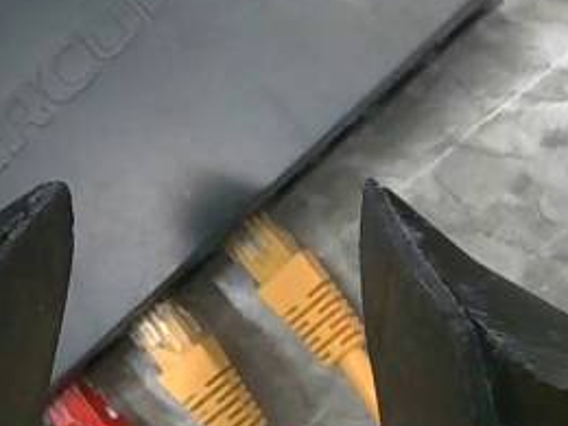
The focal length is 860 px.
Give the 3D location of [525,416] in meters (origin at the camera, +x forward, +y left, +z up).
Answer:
(0.065, -0.017, -0.014)

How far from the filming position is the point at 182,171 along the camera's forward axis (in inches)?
7.27

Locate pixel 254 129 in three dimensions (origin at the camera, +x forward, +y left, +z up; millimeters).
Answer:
(182, 6, 18)

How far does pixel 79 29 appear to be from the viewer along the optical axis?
189 mm

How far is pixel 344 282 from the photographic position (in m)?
0.201

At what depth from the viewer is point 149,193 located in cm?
18.6

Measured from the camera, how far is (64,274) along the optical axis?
0.467ft

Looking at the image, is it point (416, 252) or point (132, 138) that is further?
point (132, 138)

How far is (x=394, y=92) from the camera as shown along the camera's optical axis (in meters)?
0.198

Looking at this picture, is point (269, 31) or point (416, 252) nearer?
point (416, 252)

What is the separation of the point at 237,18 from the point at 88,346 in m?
0.078

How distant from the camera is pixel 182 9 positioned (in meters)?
0.184

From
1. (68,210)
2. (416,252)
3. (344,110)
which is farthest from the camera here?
(344,110)

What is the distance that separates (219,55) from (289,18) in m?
0.017

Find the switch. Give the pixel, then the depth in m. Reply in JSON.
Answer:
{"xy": [114, 20], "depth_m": 0.187}

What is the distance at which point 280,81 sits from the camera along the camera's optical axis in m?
0.180

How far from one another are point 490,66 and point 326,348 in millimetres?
72
